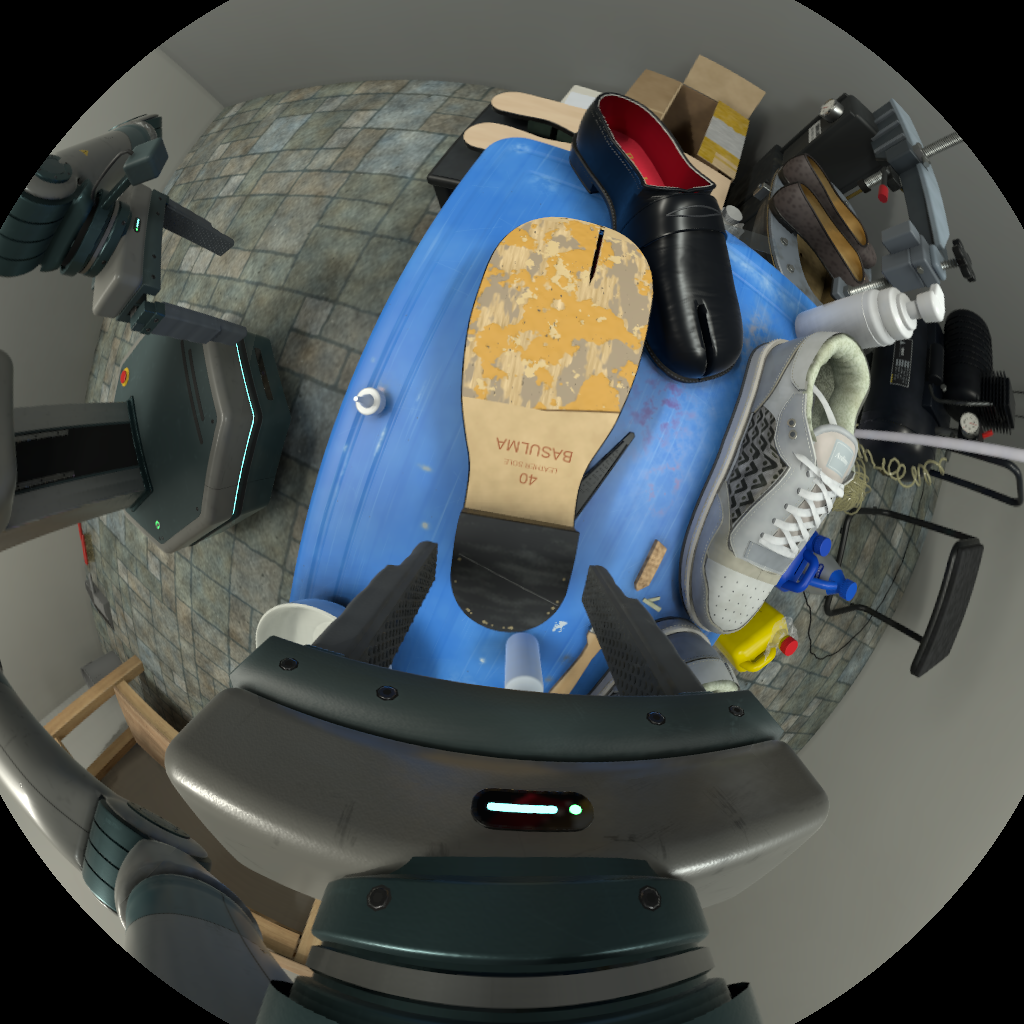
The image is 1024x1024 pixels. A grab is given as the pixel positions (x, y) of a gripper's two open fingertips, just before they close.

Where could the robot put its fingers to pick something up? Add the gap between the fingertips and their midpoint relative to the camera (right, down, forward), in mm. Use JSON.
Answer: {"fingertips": [[365, 427], [377, 376]], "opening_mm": 43, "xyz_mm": [-116, -90, 264]}

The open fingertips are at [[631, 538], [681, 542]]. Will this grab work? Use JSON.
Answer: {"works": false, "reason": "blocked"}

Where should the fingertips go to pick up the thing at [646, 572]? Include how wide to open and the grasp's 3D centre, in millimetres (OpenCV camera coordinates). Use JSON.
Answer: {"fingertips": [[632, 559], [663, 571]], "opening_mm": 35, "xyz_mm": [124, 48, 301]}

